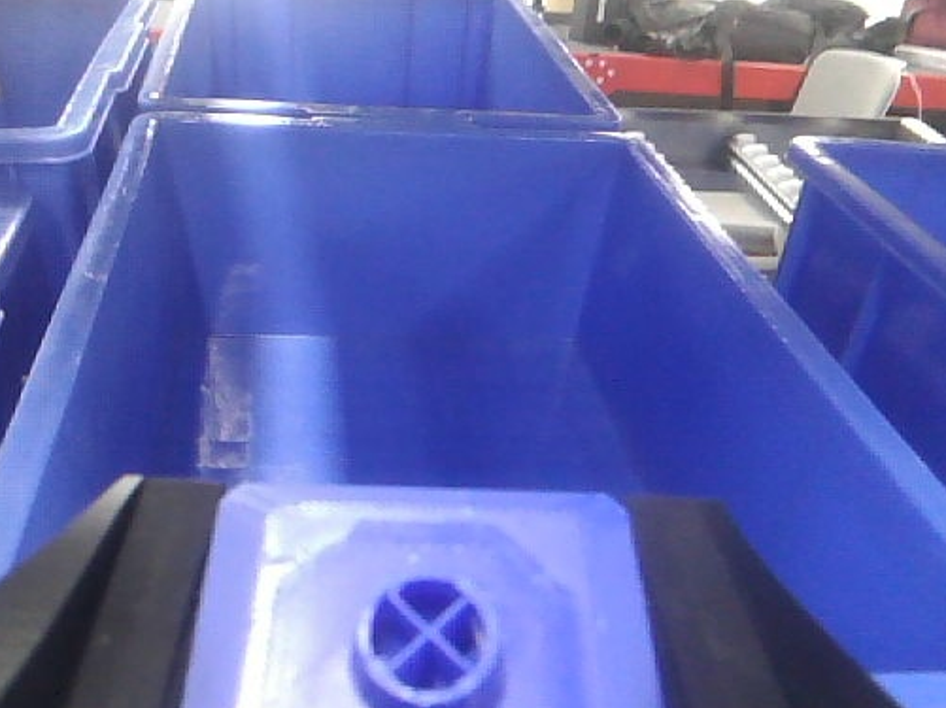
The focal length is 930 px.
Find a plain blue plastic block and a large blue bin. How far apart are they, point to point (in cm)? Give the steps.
Plain blue plastic block: at (261, 38), depth ≈ 103.1 cm
Large blue bin: at (308, 299), depth ≈ 68.0 cm
Gap across the image ≈ 31.8 cm
Depth gap = 103.1 - 68.0 = 35.1 cm
Straight-line distance = √(gap across the image² + depth gap²) = √(31.8² + 35.1²) = 47.4 cm
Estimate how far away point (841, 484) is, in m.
0.39
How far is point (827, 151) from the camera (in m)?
0.66
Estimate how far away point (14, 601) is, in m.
0.08
